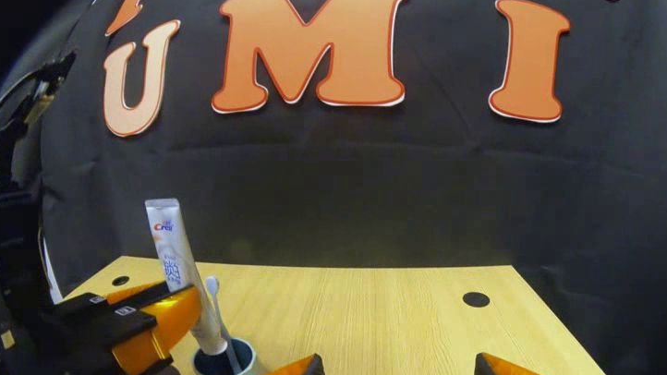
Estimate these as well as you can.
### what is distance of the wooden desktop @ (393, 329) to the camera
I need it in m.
0.403

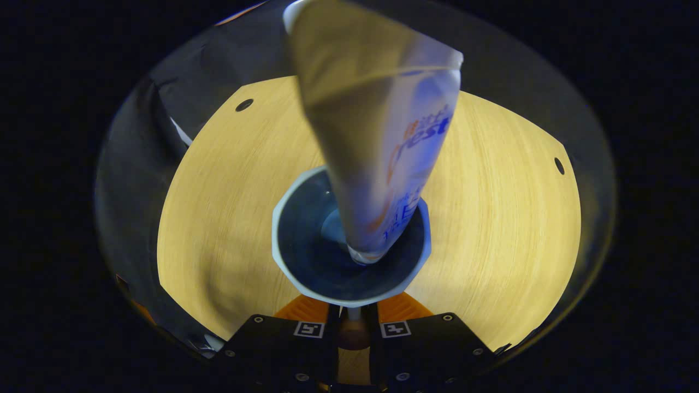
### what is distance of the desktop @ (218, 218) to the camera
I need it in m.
0.237

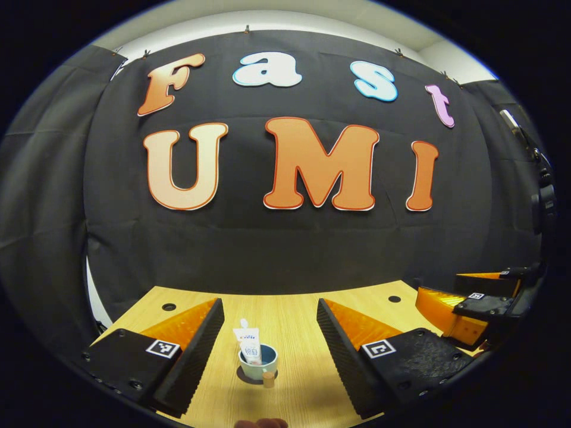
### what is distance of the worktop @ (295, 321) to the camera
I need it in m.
0.532

